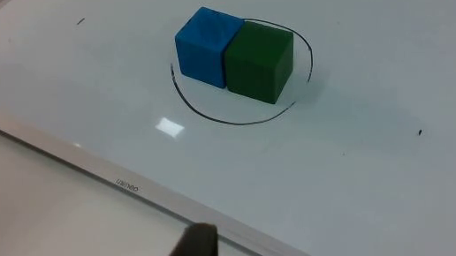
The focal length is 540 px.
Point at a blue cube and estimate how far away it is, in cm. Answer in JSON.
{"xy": [202, 41], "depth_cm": 48.6}
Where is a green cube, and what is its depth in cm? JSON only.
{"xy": [257, 56], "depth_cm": 46.9}
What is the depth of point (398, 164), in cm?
44.8
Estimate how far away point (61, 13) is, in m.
0.611
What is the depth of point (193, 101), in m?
0.507
